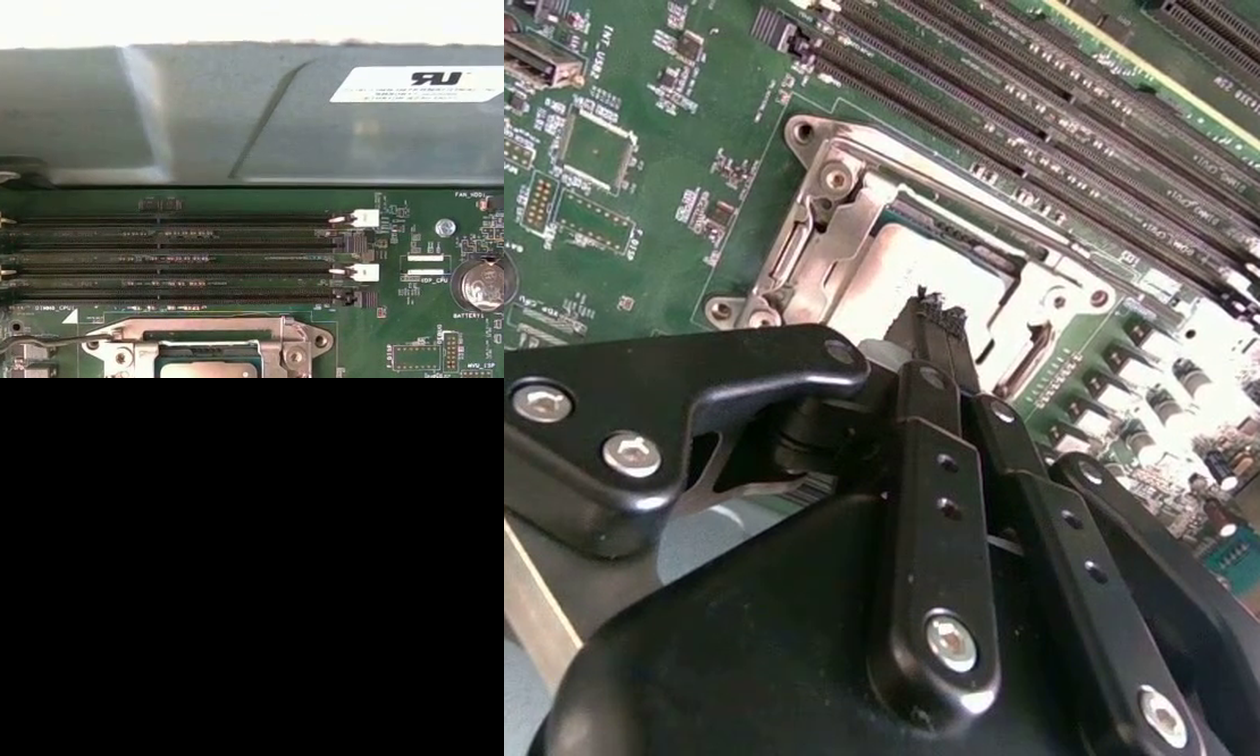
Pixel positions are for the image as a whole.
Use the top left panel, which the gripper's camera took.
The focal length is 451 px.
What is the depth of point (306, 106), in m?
0.090
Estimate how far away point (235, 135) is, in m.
0.111
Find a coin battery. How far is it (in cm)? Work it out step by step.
Position in the image: (483, 284)
Edges: (481, 260), (481, 311)
Size in the image = 311 - 260 = 51 px
Real size ~ 2.1 cm
Distance = focal length * real size / size in the image = 451 * 2.1 / 51 = 18.6 cm
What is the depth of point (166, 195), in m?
0.184
